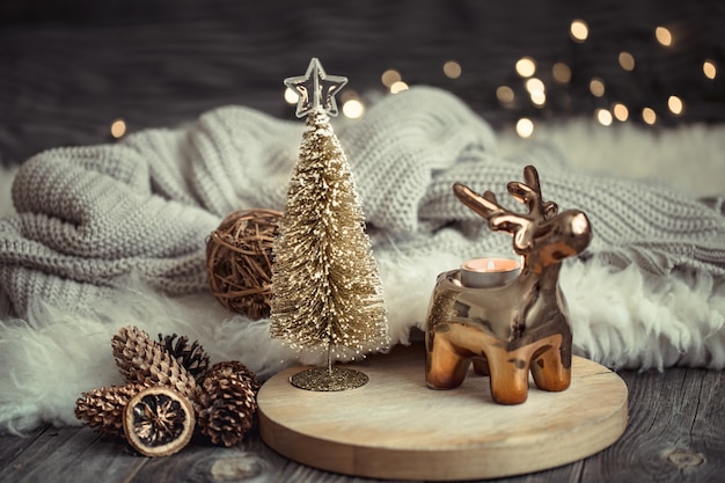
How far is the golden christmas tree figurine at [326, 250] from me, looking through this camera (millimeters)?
Depth: 876 millimeters.
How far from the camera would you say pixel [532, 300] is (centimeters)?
83.6 centimeters or so.
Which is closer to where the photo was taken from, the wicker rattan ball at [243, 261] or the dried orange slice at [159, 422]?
It looks like the dried orange slice is nearer.
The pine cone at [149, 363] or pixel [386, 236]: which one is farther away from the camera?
It's pixel [386, 236].
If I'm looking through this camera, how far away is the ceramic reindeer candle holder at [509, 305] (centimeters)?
Maybe 83.5 centimeters.
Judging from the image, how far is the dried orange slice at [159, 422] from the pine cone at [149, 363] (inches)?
Somewhere around 2.1 inches.
